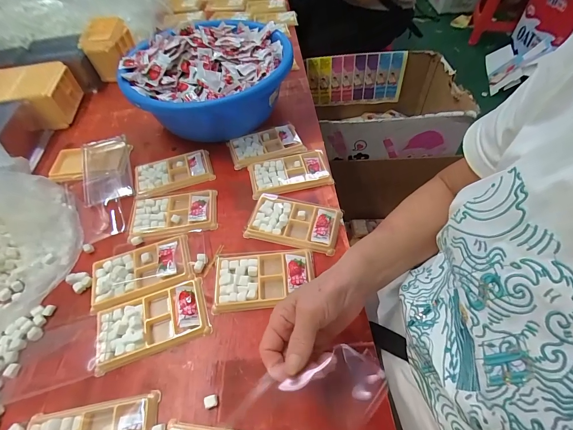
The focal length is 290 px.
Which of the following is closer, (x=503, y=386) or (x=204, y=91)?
(x=503, y=386)

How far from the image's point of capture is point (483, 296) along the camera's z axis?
214mm

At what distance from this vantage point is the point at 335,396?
324 mm

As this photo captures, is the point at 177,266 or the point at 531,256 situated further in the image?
the point at 177,266

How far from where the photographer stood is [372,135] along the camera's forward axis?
2.656 ft

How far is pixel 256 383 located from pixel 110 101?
72.3 cm

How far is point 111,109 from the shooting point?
68.2 cm

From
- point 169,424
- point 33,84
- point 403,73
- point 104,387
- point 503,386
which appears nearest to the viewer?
point 503,386

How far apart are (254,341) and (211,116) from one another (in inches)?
13.98

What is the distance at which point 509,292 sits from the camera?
0.650 feet

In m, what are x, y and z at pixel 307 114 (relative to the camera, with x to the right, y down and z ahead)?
(0.046, -0.217, 0.628)

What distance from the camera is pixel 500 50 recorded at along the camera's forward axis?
1933 millimetres

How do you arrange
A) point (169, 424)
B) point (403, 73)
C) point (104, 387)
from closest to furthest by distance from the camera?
point (169, 424), point (104, 387), point (403, 73)

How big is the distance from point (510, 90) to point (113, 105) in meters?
2.01

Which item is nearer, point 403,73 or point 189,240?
point 189,240

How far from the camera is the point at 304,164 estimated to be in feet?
1.71

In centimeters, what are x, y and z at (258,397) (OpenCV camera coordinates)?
(-3.0, 20.2, 32.3)

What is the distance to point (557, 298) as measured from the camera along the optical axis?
6.83 inches

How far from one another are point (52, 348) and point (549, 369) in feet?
1.63

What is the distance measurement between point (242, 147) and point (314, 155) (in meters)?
0.14

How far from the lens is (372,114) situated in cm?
112.4

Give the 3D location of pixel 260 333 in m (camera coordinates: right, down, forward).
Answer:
(-0.032, 0.147, 0.364)

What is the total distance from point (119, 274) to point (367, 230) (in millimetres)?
835
